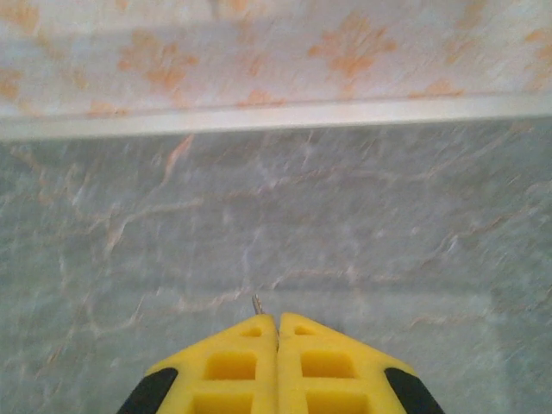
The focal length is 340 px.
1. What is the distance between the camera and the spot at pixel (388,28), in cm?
It's roughly 21.6 centimeters from the lens.
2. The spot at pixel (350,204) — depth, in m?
Roughly 0.228 meters.
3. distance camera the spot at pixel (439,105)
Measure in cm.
It's roughly 26.4 centimeters from the lens.
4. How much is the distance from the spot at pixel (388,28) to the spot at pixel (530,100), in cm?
I get 13.4 centimeters.
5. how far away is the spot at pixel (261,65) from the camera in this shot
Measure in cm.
About 24.8 centimeters.
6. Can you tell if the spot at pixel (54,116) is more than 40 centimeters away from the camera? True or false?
false
